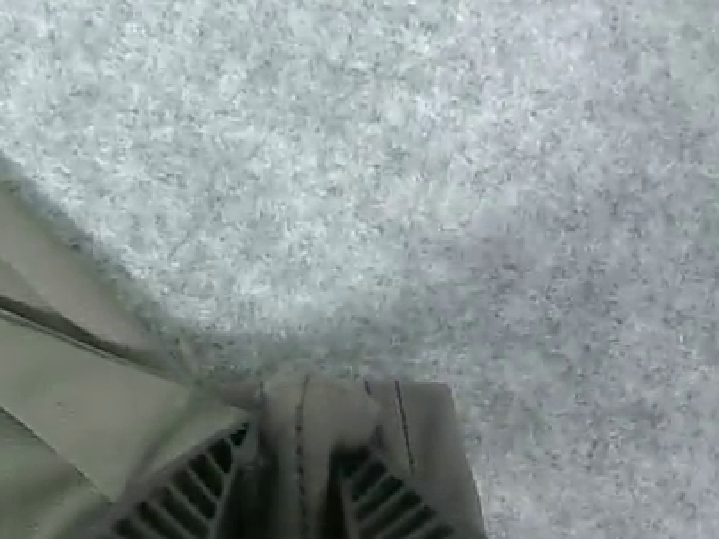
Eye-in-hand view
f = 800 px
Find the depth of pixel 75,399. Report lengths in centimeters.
approx. 16.9 cm
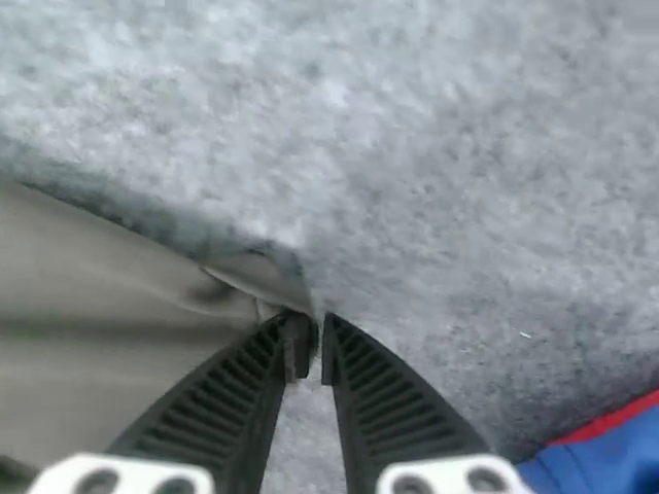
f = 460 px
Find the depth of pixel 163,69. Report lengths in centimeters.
approx. 11.1 cm
